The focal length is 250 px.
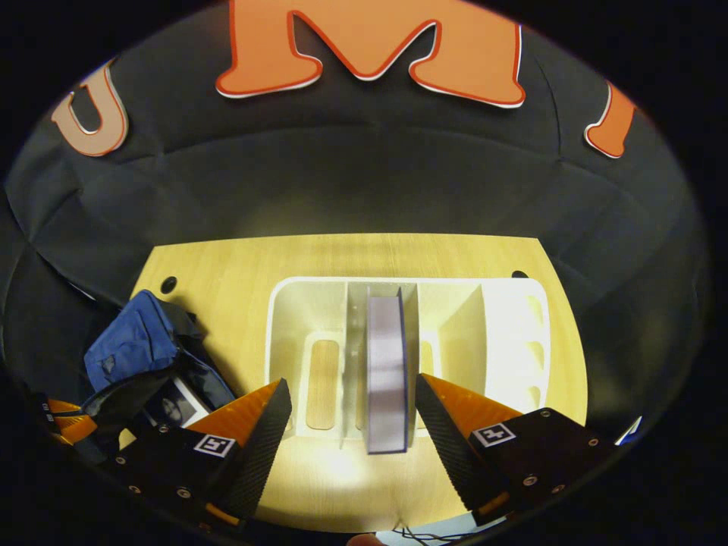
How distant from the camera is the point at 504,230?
525 mm

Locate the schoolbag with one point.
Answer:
(131, 353)

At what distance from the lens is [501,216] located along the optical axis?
466mm

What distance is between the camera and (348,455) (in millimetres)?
288

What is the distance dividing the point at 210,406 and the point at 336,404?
0.225m

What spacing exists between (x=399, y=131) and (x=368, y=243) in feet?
0.984

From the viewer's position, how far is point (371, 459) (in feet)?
0.932

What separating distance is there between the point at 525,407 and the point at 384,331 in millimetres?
235

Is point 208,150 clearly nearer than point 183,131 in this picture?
No

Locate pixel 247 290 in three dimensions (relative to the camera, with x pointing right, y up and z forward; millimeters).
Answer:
(-238, -39, 460)

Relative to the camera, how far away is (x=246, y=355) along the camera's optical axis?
38.2 cm

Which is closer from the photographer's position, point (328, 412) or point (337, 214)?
point (328, 412)

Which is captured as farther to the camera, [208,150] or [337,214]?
[337,214]

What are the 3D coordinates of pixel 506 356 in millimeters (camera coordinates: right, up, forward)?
(177, -113, 245)

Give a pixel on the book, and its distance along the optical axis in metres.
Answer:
[385, 371], 0.182 metres

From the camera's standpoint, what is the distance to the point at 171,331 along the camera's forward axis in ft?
0.977

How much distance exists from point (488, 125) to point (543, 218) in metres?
0.340

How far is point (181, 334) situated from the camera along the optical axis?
318 millimetres

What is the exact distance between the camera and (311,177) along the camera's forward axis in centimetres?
35.7
